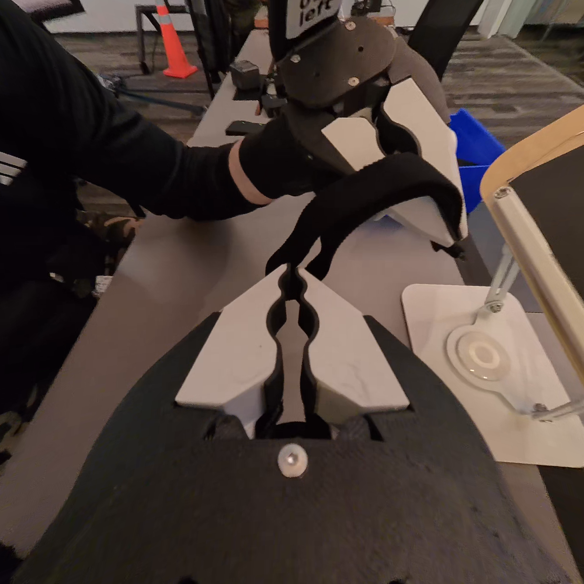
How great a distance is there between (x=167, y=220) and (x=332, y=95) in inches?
16.92

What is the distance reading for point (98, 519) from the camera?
4.2 cm

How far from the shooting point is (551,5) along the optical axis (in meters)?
3.128

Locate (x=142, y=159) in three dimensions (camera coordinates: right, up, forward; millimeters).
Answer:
(-203, 180, 331)

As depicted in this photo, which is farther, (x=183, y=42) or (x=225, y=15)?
(x=183, y=42)

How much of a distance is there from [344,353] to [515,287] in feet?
1.478

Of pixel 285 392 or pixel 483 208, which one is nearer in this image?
pixel 285 392

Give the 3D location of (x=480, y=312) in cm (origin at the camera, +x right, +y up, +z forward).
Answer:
(26.9, -3.0, 34.9)

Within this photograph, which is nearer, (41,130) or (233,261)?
(41,130)

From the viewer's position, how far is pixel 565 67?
9.014 feet

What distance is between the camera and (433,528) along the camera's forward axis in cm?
4.1

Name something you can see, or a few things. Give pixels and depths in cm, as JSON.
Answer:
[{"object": "blue bin", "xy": [474, 151], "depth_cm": 46.8}, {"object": "strap", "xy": [379, 189], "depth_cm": 10.5}, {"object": "grey table", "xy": [158, 284], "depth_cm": 40.0}]

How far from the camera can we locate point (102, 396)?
12.05 inches

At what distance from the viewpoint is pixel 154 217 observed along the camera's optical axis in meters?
0.490

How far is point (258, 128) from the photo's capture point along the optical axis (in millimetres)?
681

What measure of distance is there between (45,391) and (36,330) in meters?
0.108

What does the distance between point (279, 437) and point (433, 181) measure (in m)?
0.284

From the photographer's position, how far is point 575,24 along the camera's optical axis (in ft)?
10.184
